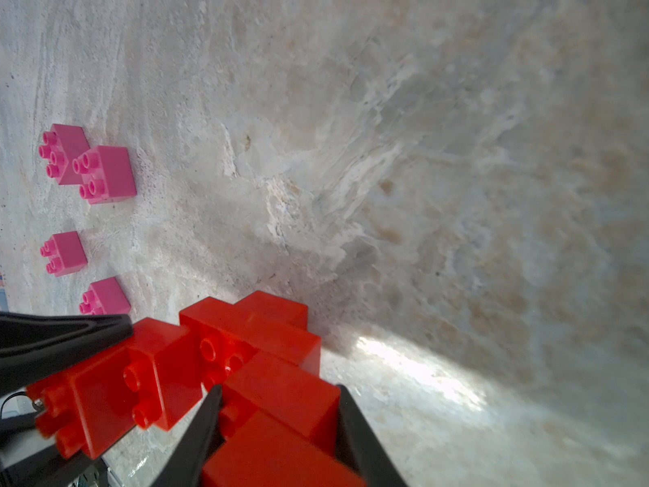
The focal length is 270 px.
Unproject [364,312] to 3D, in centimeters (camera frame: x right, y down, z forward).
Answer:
(1.6, 2.8, 12.0)

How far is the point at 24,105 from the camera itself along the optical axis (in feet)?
0.765

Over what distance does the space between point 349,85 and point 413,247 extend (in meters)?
0.061

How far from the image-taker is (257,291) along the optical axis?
13.9 cm

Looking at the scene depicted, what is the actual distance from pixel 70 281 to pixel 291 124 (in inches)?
12.05

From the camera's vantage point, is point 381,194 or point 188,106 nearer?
point 381,194

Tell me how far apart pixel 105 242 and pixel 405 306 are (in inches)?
9.34

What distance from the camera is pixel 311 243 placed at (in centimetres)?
12.4

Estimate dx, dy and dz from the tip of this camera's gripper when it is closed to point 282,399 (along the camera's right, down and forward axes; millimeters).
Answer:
(1, -11, -20)

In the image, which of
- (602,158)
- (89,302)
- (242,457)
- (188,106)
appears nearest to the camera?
(242,457)

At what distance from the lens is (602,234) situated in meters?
0.086

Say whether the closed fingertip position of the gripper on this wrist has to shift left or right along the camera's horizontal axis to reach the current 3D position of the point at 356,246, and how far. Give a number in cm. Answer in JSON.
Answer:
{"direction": "right", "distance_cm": 2.5}

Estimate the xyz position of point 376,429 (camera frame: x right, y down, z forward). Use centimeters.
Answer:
(2.3, 7.9, 12.8)

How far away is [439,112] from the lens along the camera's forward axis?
9.5cm

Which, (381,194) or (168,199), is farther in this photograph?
(168,199)

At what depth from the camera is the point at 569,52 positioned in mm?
81

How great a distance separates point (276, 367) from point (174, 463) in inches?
1.33

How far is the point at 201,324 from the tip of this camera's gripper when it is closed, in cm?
4.5

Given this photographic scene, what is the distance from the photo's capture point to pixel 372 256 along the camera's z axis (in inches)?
4.47

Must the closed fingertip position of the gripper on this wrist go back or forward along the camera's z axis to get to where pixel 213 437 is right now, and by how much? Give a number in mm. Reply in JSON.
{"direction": "back", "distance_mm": 21}

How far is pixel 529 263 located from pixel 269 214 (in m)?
0.099

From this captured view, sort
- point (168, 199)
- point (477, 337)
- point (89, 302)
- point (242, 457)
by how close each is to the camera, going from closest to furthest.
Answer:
point (242, 457) → point (477, 337) → point (168, 199) → point (89, 302)

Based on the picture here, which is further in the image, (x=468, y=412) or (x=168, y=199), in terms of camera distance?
(x=168, y=199)

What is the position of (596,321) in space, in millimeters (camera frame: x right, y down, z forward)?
(77, 21, 90)

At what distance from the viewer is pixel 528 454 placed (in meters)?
0.104

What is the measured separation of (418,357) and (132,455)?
13.18 inches

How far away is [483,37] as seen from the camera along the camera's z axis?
0.087 metres
